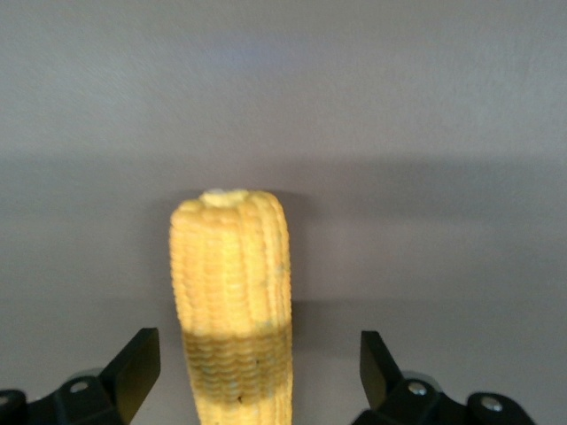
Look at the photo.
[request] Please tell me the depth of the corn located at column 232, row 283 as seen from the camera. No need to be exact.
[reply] 0.13 metres
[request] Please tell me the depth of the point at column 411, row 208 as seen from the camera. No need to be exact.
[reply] 0.16 metres
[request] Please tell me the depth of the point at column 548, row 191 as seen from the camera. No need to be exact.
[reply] 0.16 metres
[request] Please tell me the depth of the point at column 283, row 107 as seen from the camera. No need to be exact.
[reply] 0.15 metres
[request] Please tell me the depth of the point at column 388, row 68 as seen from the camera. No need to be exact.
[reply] 0.15 metres
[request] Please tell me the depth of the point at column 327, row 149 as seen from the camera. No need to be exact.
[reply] 0.16 metres
